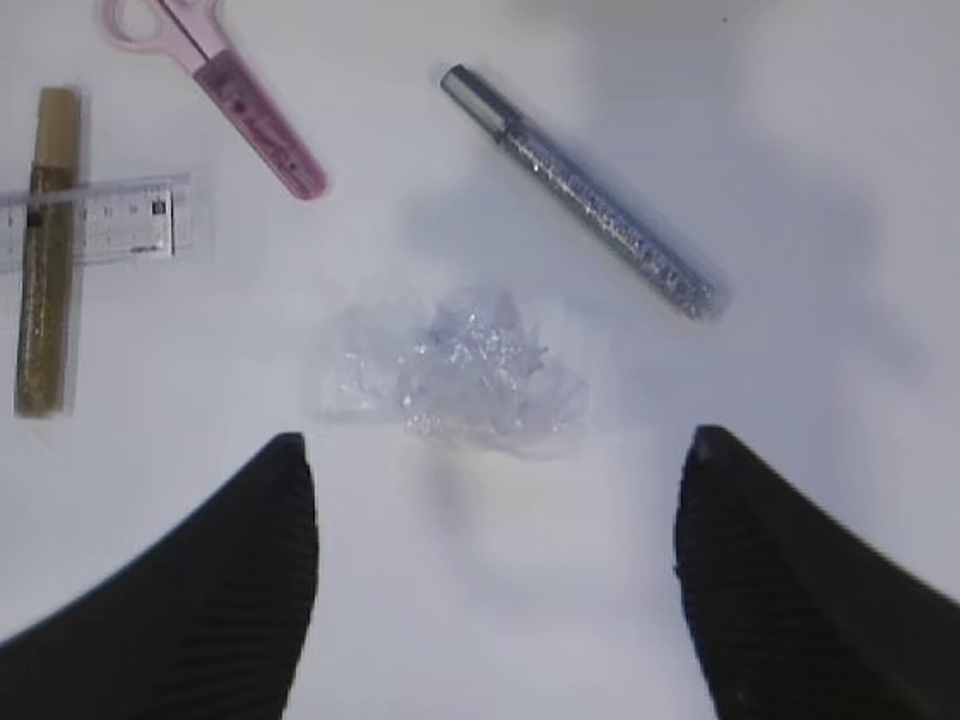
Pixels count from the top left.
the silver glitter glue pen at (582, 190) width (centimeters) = 1.5
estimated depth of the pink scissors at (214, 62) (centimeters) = 32.9
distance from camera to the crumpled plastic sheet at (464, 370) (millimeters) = 310
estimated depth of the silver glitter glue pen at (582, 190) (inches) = 11.7
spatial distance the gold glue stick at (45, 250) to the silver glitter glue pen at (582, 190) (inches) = 8.1
